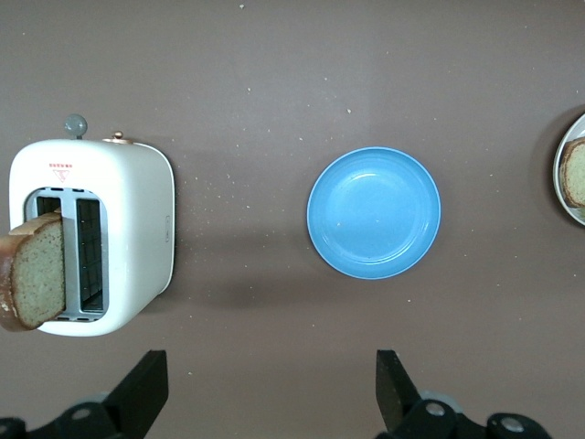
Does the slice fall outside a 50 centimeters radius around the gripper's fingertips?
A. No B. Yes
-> A.
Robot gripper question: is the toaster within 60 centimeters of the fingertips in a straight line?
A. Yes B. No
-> A.
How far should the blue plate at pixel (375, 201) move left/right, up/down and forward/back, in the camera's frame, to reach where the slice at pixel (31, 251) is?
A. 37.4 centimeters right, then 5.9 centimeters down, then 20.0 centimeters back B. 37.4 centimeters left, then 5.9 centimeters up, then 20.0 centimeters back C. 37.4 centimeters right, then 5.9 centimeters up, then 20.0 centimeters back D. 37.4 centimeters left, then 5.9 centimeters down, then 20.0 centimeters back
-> D.
